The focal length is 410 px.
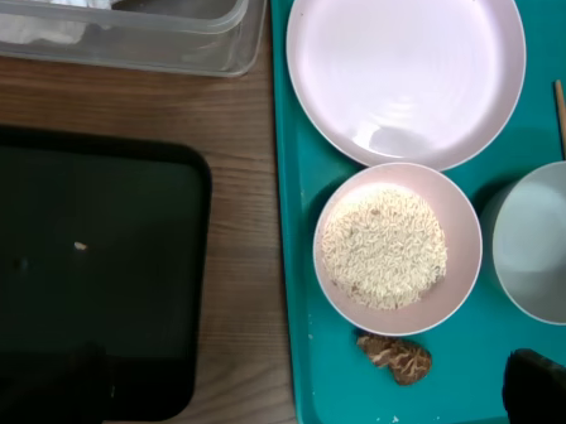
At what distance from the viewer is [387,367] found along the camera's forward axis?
1.070ft

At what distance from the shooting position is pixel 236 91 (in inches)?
12.56

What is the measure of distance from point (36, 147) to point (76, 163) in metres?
0.030

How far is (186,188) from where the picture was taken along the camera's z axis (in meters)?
0.314

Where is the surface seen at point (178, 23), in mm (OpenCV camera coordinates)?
(-52, -95, 211)

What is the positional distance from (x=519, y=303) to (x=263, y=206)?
21.4 cm

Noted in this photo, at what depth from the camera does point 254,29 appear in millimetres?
313

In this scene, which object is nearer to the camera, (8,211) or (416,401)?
(8,211)

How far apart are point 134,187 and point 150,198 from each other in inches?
0.57

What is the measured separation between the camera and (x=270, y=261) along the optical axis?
32.1 cm

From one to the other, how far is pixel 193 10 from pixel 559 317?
14.21 inches

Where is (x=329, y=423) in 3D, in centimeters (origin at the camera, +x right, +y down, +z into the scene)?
(3.7, 17.0, 32.3)

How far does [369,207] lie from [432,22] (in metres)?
0.159

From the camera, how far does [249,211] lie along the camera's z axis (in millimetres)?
320

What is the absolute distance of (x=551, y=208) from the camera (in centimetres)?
33.0

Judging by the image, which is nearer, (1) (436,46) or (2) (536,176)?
(2) (536,176)

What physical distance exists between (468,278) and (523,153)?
0.130 metres

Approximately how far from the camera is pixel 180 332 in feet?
1.033

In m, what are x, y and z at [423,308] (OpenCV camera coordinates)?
(0.105, 0.072, 0.298)

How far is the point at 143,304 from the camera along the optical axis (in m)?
0.313
